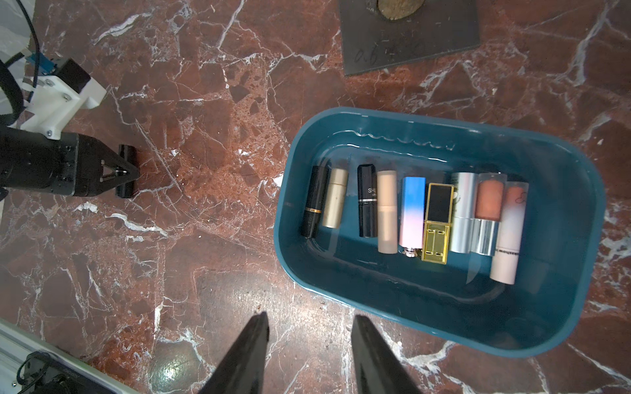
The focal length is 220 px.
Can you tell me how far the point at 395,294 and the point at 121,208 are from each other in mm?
412

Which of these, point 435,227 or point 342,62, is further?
point 342,62

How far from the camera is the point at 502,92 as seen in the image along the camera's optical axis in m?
0.23

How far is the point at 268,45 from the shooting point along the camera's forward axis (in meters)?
0.30

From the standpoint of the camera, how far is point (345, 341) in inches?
10.42

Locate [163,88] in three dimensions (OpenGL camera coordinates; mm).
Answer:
(-221, 155, -338)

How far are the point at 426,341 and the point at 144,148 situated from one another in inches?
17.85

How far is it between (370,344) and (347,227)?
0.19m

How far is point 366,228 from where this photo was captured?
244mm

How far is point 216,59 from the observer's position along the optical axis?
31.7cm

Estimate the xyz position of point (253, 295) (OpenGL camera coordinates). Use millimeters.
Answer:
(-72, -121, -294)

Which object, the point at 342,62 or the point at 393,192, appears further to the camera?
the point at 342,62

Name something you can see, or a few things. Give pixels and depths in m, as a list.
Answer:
- storage box (563, 299): 0.169 m

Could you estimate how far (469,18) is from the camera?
0.24 meters

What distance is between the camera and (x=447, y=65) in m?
0.25

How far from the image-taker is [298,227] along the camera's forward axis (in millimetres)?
262

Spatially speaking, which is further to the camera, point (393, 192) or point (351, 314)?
point (351, 314)

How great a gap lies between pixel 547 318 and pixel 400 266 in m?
0.11
